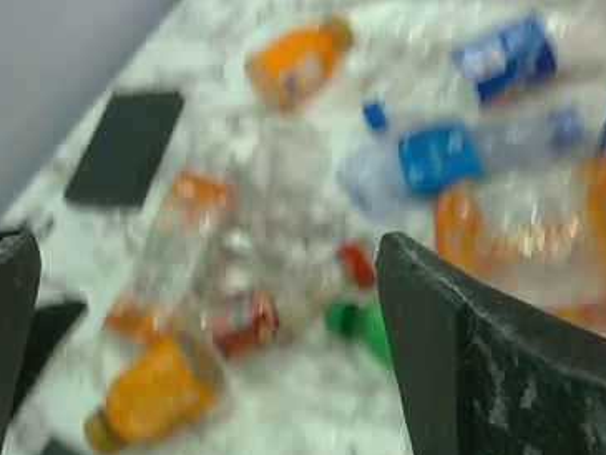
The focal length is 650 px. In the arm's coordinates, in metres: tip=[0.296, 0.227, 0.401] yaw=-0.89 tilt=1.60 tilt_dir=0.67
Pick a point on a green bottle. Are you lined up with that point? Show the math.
Green bottle: pixel (356, 322)
Where the gripper would land, going straight down: below the picture
Gap right in the picture ≈ -0.040 m
Gap up in the picture ≈ 0.161 m
Picture right, in the arm's axes = (cos(yaw), sin(yaw)) = (cos(-0.89), sin(-0.89)) = (0.629, -0.777)
Picture up, in the arm's axes = (-sin(yaw), cos(yaw)) = (0.777, 0.629)
Move = gap right * picture right + gap up * picture up = -0.040 * (0.629, -0.777) + 0.161 * (0.777, 0.629) = (0.100, 0.132) m
Goal = tip + move = (0.296, 0.227) + (0.100, 0.132) = (0.396, 0.359) m
Length of the move = sqrt(0.100^2 + 0.132^2) = 0.166 m
Lined up (within 0.02 m)? 0.166 >= 0.02, so no
